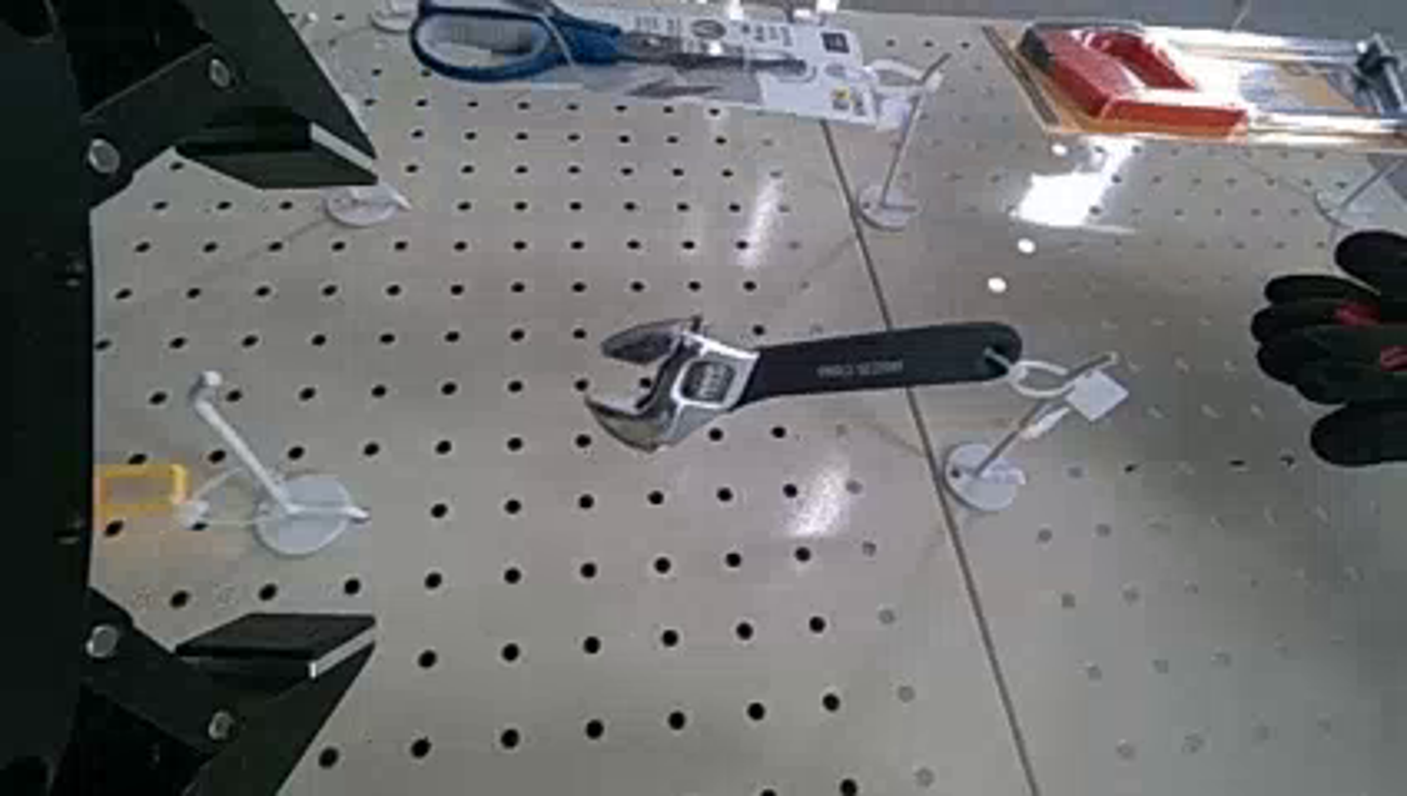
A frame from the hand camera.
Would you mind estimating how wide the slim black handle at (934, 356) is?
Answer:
1.7 cm.
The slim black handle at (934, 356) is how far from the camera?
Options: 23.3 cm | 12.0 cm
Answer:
23.3 cm
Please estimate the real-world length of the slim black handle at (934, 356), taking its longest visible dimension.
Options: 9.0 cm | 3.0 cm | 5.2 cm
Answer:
9.0 cm
